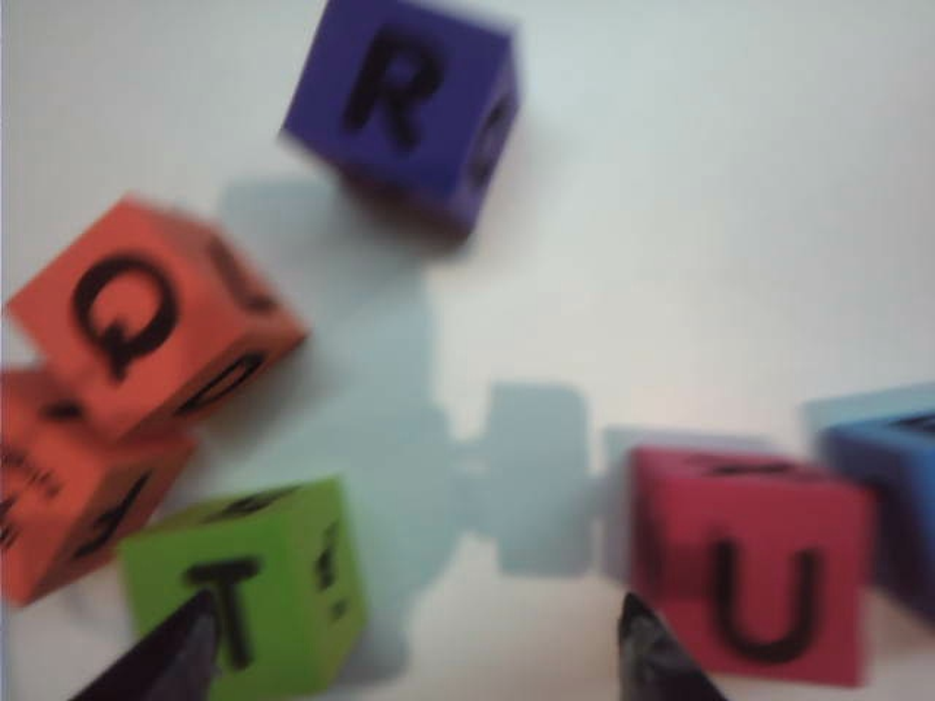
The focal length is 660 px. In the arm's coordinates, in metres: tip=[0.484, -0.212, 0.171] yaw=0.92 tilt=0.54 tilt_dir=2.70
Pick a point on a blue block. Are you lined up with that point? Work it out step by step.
Blue block: at (406, 98)
Where the gripper would land: (497, 475)
Gap right in the picture ≈ -0.021 m
Gap up in the picture ≈ 0.105 m
Picture right, in the arm's axes = (cos(yaw), sin(yaw)) = (cos(0.92), sin(0.92)) = (0.606, 0.796)
Picture up, in the arm's axes = (-sin(yaw), cos(yaw)) = (-0.796, 0.606)
Move = gap right × picture right + gap up × picture up = -0.021 × (0.606, 0.796) + 0.105 × (-0.796, 0.606) = (-0.096, 0.047) m
New position = tip + move = (0.484, -0.212) + (-0.096, 0.047) = (0.388, -0.165) m
Distance to move = √((-0.096)² + 0.047²) = 0.107 m
Lined up (within 0.02 m)? 0.107 ≥ 0.02, so no
